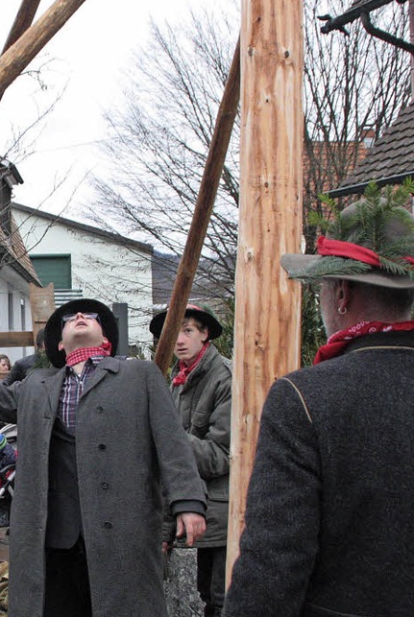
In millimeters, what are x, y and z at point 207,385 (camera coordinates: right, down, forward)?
(5, 371, 4542)

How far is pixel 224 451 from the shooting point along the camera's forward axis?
14.2 feet

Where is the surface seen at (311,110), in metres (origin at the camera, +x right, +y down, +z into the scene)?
(2.12, -4.01, 19.40)

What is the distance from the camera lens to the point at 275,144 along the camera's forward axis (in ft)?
10.6

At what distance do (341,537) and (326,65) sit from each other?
18.0m

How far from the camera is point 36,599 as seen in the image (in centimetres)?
364

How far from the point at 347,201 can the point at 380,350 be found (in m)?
14.6

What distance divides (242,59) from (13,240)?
50.2 ft

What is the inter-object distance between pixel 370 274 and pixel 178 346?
268 cm

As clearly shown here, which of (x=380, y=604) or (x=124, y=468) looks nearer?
(x=380, y=604)

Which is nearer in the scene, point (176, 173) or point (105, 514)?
point (105, 514)

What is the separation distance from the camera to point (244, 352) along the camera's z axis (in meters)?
3.19

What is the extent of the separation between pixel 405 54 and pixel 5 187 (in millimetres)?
8063

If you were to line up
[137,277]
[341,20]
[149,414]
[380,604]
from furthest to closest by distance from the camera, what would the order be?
[137,277] → [341,20] → [149,414] → [380,604]

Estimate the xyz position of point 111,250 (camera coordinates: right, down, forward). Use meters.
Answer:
(-3.15, -1.91, 31.24)

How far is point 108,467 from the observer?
3691mm

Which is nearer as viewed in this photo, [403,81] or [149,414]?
[149,414]

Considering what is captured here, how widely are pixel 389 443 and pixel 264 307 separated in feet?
4.25

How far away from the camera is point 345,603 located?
1.90m

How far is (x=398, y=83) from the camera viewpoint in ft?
61.2

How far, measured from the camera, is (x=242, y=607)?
73.2 inches

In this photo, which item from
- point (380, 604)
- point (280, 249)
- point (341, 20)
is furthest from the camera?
point (341, 20)

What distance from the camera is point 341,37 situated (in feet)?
61.6
